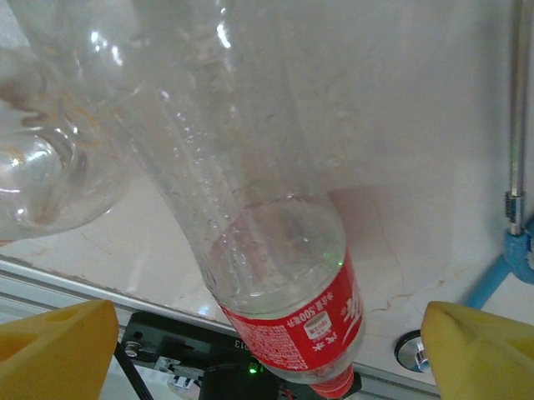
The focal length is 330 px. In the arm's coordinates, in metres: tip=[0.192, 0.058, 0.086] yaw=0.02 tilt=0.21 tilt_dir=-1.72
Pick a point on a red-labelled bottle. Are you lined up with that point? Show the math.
Red-labelled bottle: at (284, 275)
Where the gripper would land: (272, 244)
Error right in the image ~ 0.004 m
Error up in the image ~ -0.008 m
Image right, in the arm's axes = (cos(yaw), sin(yaw)) = (cos(0.02), sin(0.02)) = (1.000, 0.020)
Image up, in the arm's axes = (-sin(yaw), cos(yaw)) = (-0.020, 1.000)
Move = error right * image right + error up * image up = 0.004 * (1.000, 0.020) + (-0.008) * (-0.020, 1.000) = (0.004, -0.008) m
Goal = tip + move = (0.192, 0.058) + (0.004, -0.008) = (0.196, 0.050) m
Length of the move = sqrt(0.004**2 + (-0.008)**2) = 0.009 m
Lined up (within 0.02 m)? 0.009 < 0.02, so yes
